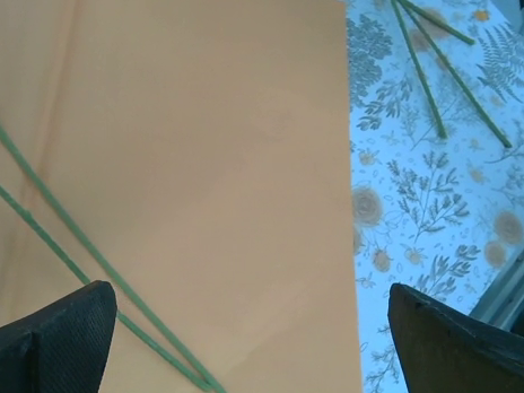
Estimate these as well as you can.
How much space is there between your fingertips and the green stem near [437, 115]? Tell me briefly. 42.5 centimetres away.
How much space is there between your fingertips and the paper near [174, 94]? Tell me briefly. 30.0 centimetres away.
